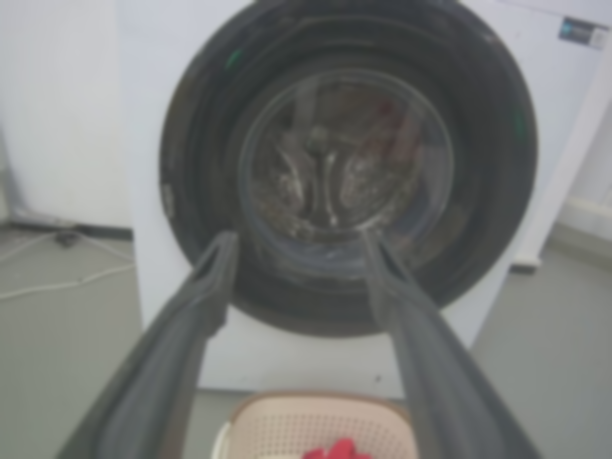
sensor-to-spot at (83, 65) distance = 87 centimetres
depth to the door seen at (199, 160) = 40 centimetres
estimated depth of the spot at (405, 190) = 50 centimetres
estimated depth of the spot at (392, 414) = 52 centimetres
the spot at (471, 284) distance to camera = 48 centimetres
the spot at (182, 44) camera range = 36 centimetres
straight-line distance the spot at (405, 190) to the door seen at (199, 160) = 31 centimetres
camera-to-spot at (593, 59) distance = 38 centimetres
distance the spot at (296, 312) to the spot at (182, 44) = 40 centimetres
